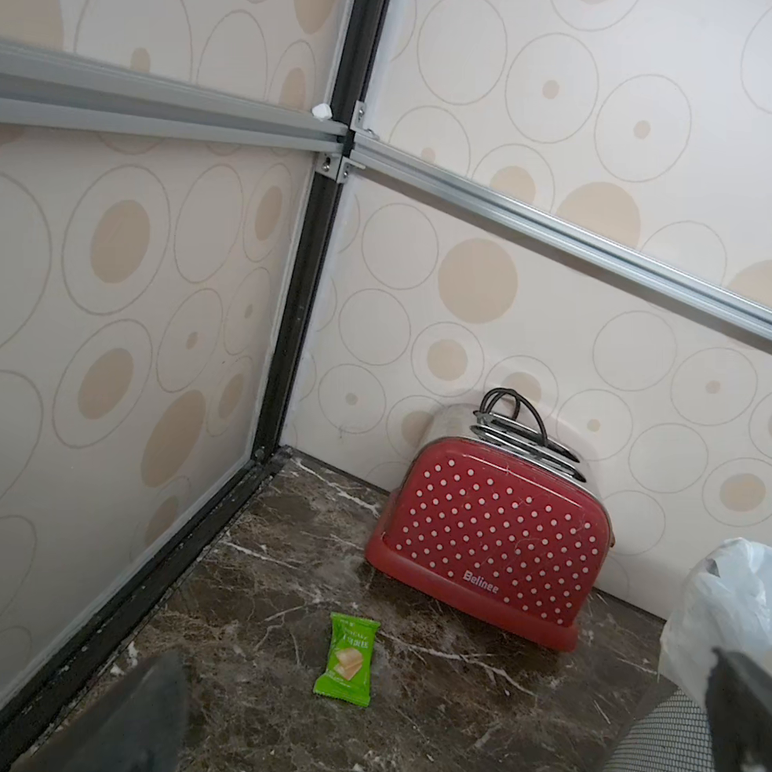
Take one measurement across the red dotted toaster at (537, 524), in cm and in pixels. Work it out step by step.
Physical span ~ 24.2 cm
Edges: (412, 464), (605, 557)
Span in pixels = sqrt((605 - 412)**2 + (557 - 464)**2) = 214 px
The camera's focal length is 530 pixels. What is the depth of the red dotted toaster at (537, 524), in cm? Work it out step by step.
Depth = focal length * physical span / span in pixels = 530 * 24.2 / 214 = 59.9 cm
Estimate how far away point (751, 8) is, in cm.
54.4
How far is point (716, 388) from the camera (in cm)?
69.1
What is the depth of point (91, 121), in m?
0.281
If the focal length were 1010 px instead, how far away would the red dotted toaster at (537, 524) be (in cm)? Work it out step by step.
Depth = focal length * physical span / span in pixels = 1010 * 24.2 / 214 = 114.2 cm
